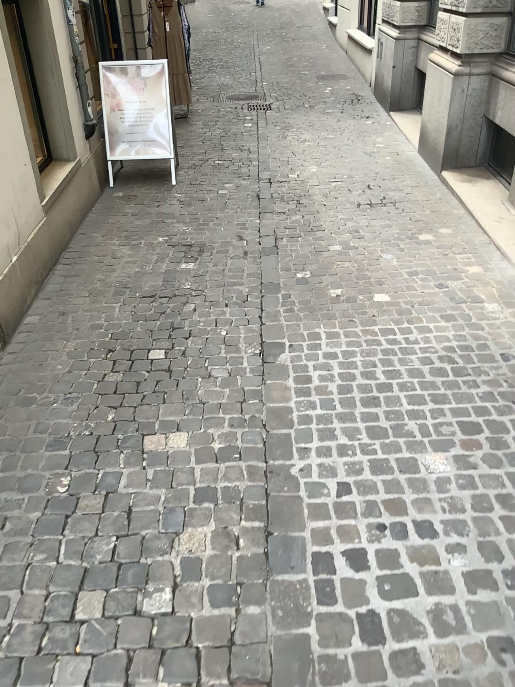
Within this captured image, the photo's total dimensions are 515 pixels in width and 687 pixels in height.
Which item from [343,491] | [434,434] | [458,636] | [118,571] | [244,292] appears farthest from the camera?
[244,292]

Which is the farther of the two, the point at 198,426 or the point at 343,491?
the point at 198,426

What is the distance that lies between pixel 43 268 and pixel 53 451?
1.85 meters

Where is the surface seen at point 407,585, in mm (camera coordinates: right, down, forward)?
(475, 781, 1791)

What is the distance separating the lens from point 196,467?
2.28 meters

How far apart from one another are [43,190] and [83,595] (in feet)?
9.82

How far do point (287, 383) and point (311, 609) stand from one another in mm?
1175

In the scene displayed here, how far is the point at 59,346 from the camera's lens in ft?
10.1

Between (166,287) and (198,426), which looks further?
(166,287)

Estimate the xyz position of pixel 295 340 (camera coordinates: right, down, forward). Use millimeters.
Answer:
(208, 26, 3076)

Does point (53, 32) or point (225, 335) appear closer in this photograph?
point (225, 335)

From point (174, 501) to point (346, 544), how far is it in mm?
645

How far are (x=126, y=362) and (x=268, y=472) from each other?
1.08 m

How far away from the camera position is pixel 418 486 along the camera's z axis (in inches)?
84.4

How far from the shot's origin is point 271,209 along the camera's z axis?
16.2ft

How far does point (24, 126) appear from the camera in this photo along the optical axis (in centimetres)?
378

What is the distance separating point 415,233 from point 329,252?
814 mm

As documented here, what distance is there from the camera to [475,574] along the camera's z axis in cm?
181

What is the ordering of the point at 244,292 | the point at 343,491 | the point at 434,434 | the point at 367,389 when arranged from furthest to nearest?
the point at 244,292 > the point at 367,389 > the point at 434,434 > the point at 343,491

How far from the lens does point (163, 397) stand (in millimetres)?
2684

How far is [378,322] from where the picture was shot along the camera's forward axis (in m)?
3.22

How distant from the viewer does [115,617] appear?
1.73 metres

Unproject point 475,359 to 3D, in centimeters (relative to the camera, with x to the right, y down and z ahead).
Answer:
(108, 12, 283)
